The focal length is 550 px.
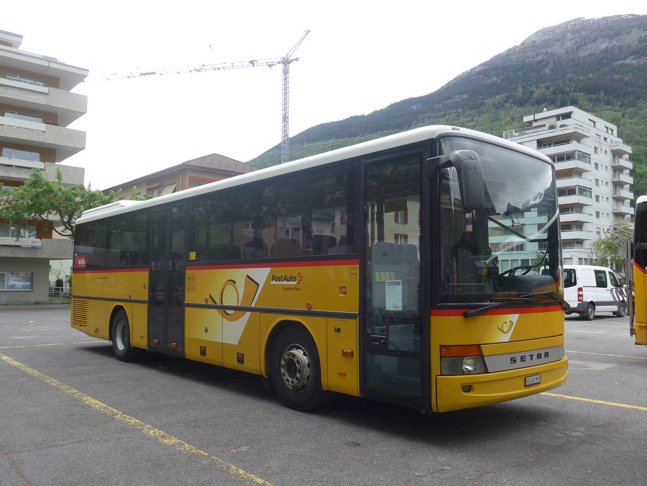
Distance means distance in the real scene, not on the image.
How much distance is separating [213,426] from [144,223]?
5.43 metres

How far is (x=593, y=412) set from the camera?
6.59m

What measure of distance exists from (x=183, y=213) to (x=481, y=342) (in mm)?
5748

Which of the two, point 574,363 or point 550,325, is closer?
point 550,325

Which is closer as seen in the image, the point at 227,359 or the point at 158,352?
the point at 227,359

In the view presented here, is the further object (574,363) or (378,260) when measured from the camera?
(574,363)

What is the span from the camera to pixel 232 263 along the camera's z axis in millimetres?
7945

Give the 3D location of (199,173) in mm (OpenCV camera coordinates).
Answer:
(-11068, -6245, 49469)

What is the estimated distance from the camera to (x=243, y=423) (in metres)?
6.12

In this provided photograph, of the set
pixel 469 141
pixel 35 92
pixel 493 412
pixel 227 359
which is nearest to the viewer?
pixel 469 141

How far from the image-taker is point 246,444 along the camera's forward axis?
529cm

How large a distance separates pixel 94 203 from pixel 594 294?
28.2 m

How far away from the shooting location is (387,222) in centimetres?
572

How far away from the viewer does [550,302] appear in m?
6.00

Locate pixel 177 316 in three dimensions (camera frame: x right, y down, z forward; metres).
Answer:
(-2.42, 1.21, 9.15)

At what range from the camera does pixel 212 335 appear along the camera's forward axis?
827 centimetres

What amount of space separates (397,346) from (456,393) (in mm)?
738

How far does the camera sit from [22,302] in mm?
37188

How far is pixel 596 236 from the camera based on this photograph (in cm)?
7719

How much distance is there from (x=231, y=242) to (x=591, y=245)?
6507cm

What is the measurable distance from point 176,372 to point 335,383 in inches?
176

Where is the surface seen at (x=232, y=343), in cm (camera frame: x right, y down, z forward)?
(-128, 141, 782)

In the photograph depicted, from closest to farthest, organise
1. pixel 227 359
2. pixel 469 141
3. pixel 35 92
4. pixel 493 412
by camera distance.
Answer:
pixel 469 141
pixel 493 412
pixel 227 359
pixel 35 92
